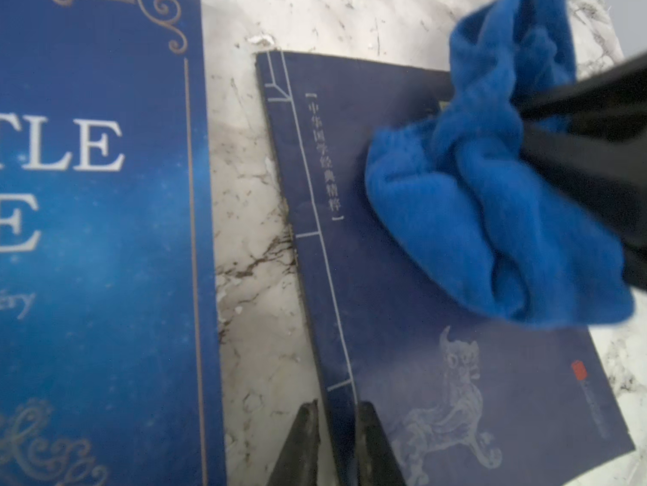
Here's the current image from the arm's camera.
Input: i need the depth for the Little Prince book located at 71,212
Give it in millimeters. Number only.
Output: 79
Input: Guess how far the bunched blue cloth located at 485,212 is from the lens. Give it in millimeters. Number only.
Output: 99
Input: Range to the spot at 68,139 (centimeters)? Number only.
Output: 8.2
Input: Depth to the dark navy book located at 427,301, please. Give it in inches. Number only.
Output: 4.6
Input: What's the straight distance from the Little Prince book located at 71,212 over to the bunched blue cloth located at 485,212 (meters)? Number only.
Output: 0.125
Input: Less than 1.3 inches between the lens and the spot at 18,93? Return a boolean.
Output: false
